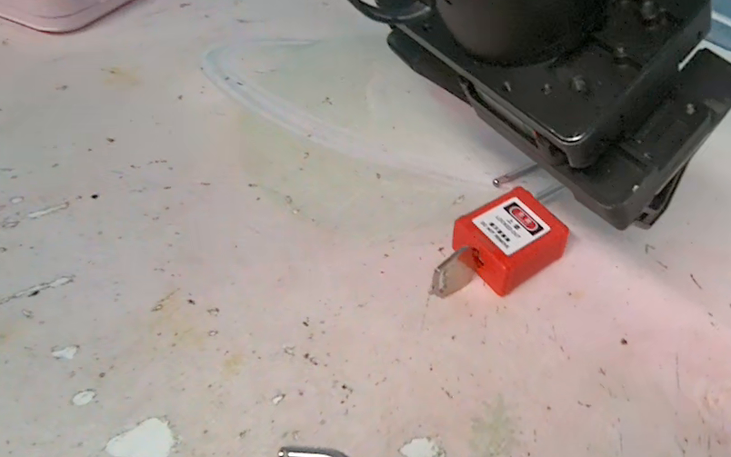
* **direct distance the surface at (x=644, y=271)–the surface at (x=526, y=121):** 16.6 cm
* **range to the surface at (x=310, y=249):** 32.5 cm
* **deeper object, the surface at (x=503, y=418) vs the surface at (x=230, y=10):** the surface at (x=230, y=10)
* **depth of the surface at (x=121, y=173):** 36.7 cm
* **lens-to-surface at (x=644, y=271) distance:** 30.1 cm
